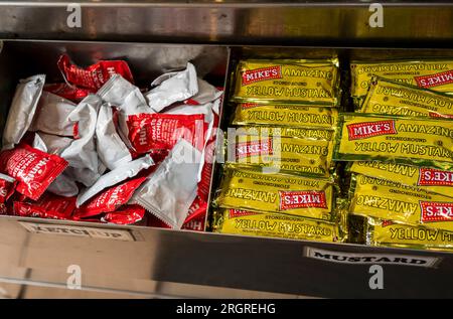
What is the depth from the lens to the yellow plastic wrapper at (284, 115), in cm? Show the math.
Edge pixels: (233, 113), (337, 117)
Actual size across the line of sight ≈ 7.6 cm
Size in pixels = √((337 − 233)² + (117 − 113)²) = 104 px
Focal length ≈ 520 px
Depth = focal length × actual size / size in pixels = 520 × 7.6 / 104 = 38.0 cm
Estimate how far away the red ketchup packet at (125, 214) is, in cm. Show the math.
Edge pixels: (100, 217), (144, 215)
Actual size across the line of sight ≈ 3.1 cm
Size in pixels = √((144 − 100)² + (217 − 215)²) = 44 px
Depth = focal length × actual size / size in pixels = 520 × 3.1 / 44 = 36.6 cm
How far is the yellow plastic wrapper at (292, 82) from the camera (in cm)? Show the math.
Edge pixels: (235, 81), (337, 81)
Actual size across the line of sight ≈ 7.8 cm
Size in pixels = 337 − 235 = 102 px
Depth = focal length × actual size / size in pixels = 520 × 7.8 / 102 = 39.8 cm
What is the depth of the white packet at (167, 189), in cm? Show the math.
Edge pixels: (198, 150), (153, 215)
Actual size across the line of sight ≈ 5.6 cm
Size in pixels = √((198 − 153)² + (215 − 150)²) = 79 px
Depth = focal length × actual size / size in pixels = 520 × 5.6 / 79 = 36.9 cm
